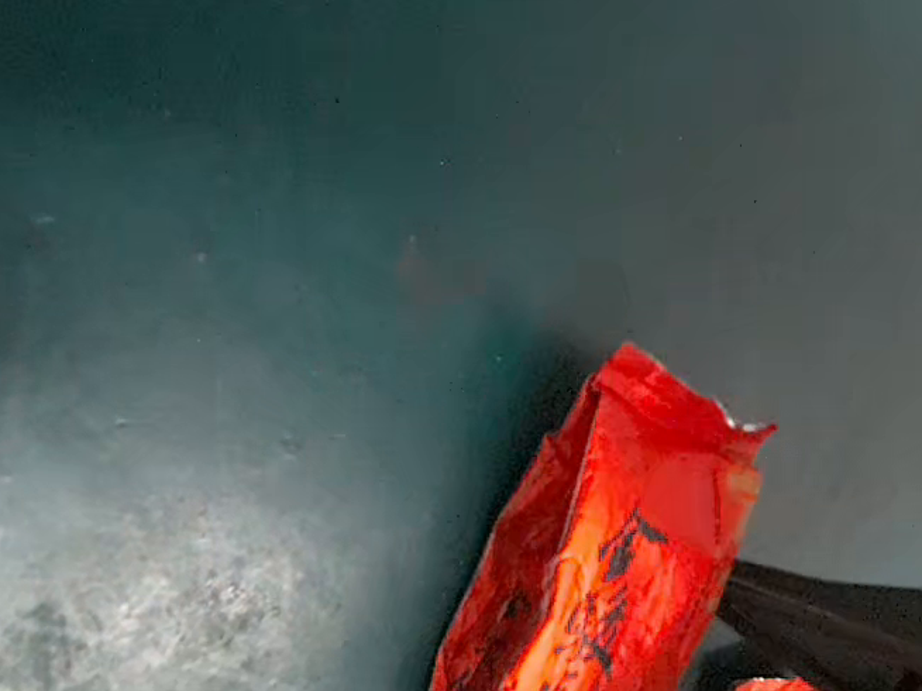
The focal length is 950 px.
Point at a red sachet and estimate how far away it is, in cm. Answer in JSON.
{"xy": [591, 601], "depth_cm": 18.2}
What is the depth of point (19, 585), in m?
0.137
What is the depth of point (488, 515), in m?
0.193
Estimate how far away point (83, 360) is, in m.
0.135
